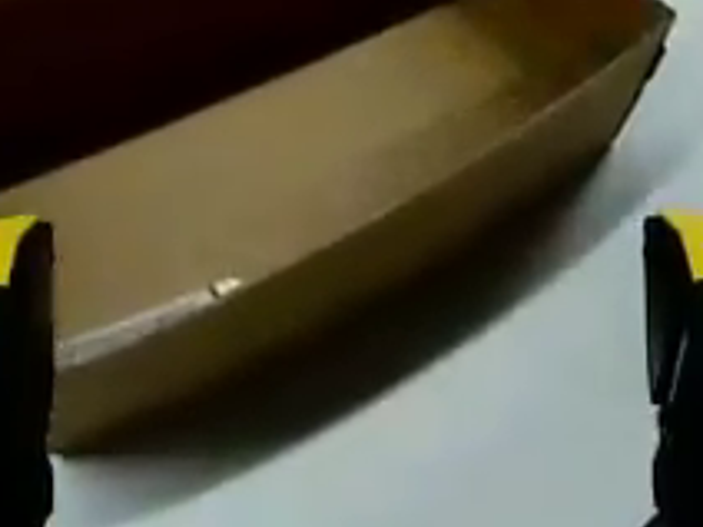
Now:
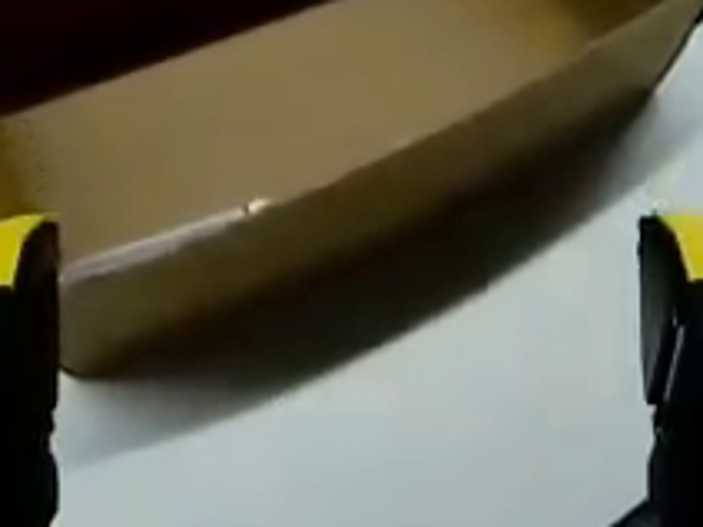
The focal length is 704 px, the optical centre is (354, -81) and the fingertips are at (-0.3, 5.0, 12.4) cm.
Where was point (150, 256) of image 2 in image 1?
[124, 344]
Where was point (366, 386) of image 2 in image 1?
[343, 451]
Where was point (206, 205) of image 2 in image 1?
[177, 287]
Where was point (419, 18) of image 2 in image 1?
[372, 87]
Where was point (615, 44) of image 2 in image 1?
[569, 105]
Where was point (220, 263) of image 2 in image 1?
[192, 345]
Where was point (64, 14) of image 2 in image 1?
[24, 102]
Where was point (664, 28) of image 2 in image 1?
[616, 85]
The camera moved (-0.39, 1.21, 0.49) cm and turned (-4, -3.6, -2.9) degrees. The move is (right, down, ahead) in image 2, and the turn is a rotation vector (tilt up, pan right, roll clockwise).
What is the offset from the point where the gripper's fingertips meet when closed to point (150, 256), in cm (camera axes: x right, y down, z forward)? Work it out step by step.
In image 1: (124, 344)
Lens distortion: too large to triangulate
Depth ≈ 16.1 cm
Right of the camera ≈ -5.2 cm
Down from the camera ≈ 8.7 cm
From the fingertips = (right, down, depth) - fingertips = (-5.2, 8.7, 16.1) - (-0.3, 5.0, 12.4) = (-4.9, 3.7, 3.7) cm
Would the fingertips close on that exact spot? no
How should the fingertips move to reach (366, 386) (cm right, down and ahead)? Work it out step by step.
In image 1: (343, 451)
Lens distortion: too large to triangulate
Depth ≈ 20.9 cm
Right of the camera ≈ 0.4 cm
Down from the camera ≈ 16.5 cm
From the fingertips = (right, down, depth) - fingertips = (0.4, 16.5, 20.9) - (-0.3, 5.0, 12.4) = (0.7, 11.5, 8.5) cm
Would the fingertips close on that exact spot? no
